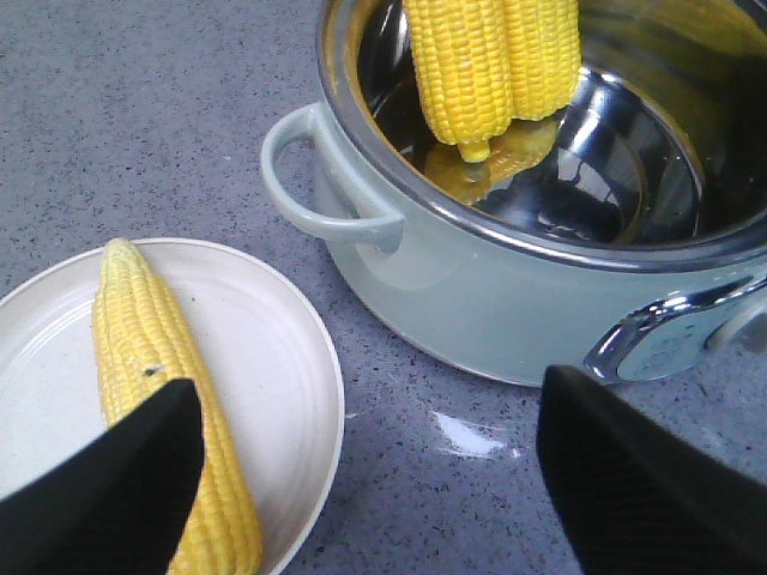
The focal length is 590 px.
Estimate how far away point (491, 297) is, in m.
0.240
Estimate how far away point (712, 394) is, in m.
0.327
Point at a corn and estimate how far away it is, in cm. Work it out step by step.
Position in the image: (457, 35)
Endpoints: (418, 84), (510, 71)
Size in the image = sqrt((510 - 418)^2 + (84 - 71)^2) = 93 px
Actual size ≈ 4.7 cm
Depth = focal length * actual size / size in the image = 590 * 4.7 / 93 = 29.8 cm
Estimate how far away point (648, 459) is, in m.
0.082
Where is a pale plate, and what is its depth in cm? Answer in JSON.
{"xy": [265, 342], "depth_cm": 32.3}
